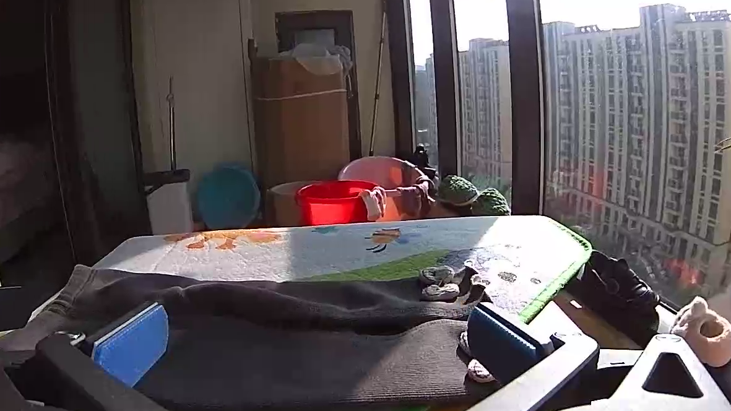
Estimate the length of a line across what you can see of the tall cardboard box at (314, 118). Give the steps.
Real size ~ 47.9 cm
Edges: (254, 122), (347, 117)
Size in the image = sqrt((347 - 254)**2 + (122 - 117)**2) = 93 px
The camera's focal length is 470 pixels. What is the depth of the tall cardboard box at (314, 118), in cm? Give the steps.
Depth = focal length * real size / size in the image = 470 * 47.9 / 93 = 242.1 cm
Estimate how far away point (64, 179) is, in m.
1.61
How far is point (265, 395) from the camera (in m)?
0.28
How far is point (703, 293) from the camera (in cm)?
70.1
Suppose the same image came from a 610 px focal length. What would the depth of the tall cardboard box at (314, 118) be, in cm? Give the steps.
Depth = focal length * real size / size in the image = 610 * 47.9 / 93 = 314.2 cm
